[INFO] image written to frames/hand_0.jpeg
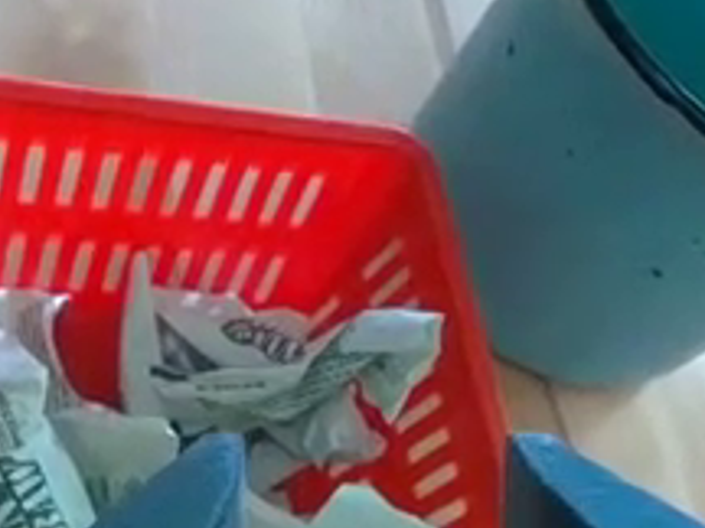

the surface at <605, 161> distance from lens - 21.6 centimeters
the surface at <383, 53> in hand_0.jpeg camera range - 31.6 centimeters
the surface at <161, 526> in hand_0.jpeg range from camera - 8.2 centimeters
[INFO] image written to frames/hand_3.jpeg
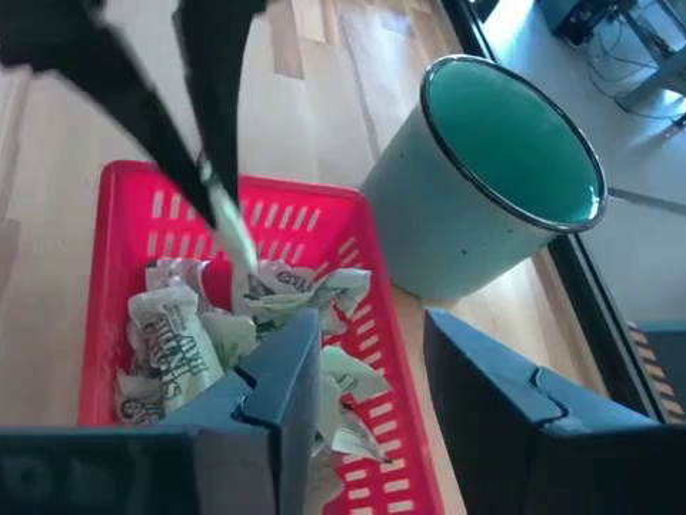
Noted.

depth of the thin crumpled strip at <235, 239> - 16.5 centimeters
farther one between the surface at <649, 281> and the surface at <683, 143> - the surface at <683, 143>
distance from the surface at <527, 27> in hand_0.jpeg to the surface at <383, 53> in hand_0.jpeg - 9.5 centimeters
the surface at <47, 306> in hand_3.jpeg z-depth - 19.1 centimeters
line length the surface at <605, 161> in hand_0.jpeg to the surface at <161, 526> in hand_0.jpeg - 15.4 centimeters
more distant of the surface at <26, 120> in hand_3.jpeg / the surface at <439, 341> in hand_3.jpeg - the surface at <26, 120> in hand_3.jpeg
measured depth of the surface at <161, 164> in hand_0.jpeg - 20.3 centimeters
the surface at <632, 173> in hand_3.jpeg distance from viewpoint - 245.5 centimeters
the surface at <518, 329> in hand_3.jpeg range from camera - 29.9 centimeters
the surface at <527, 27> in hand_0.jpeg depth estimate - 22.6 centimeters
